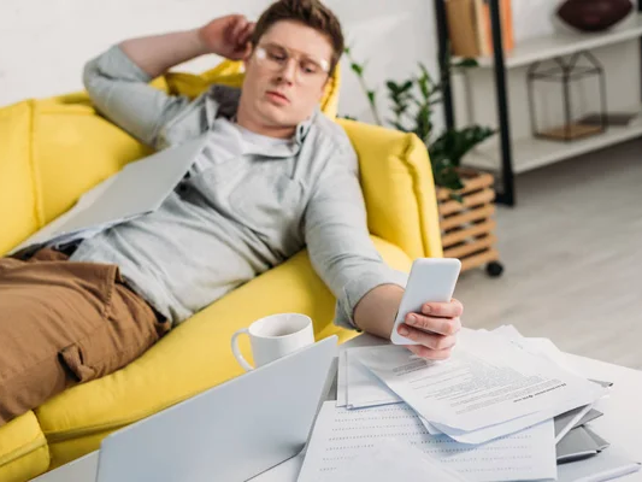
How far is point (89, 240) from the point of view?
1.72 m

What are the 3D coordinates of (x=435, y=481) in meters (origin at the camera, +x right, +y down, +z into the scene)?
(0.12, 0.25, 0.89)

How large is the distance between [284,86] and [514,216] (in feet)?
5.63

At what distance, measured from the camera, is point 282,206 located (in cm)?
176

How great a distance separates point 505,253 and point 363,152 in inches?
46.5

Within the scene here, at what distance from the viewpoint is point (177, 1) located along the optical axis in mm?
2875

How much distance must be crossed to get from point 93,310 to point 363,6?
2.16 m

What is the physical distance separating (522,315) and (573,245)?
23.3 inches

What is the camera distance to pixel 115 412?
1435 mm

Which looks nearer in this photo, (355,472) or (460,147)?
(355,472)

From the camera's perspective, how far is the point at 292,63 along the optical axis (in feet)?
5.98

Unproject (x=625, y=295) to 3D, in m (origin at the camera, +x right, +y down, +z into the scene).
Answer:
(0.87, 0.16, 2.44)

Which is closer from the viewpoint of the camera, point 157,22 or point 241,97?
point 241,97

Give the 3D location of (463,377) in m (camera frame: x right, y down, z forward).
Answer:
(0.19, 0.18, 1.11)

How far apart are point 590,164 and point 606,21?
0.65m

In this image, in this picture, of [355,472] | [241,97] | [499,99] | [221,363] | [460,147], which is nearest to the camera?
[355,472]

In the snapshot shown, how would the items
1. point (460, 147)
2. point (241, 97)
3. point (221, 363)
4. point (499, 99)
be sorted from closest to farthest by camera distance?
point (221, 363), point (241, 97), point (460, 147), point (499, 99)

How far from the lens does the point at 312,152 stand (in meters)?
1.84

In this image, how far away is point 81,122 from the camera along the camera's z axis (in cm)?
205

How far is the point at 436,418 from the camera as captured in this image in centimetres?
101

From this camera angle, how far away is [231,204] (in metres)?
1.79

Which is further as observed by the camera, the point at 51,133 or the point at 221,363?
the point at 51,133

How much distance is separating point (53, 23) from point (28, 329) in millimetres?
1515
